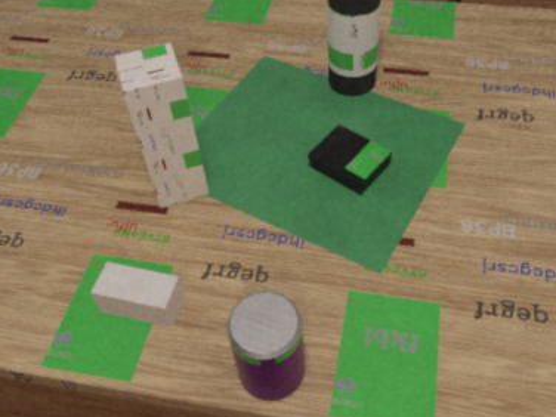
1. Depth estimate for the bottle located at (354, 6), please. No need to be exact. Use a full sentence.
In camera coordinates, the bottle located at (354, 6) has a depth of 34 inches.
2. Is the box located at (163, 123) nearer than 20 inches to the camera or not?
no
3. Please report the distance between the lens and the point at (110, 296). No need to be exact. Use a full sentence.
The point at (110, 296) sits 30 inches from the camera.
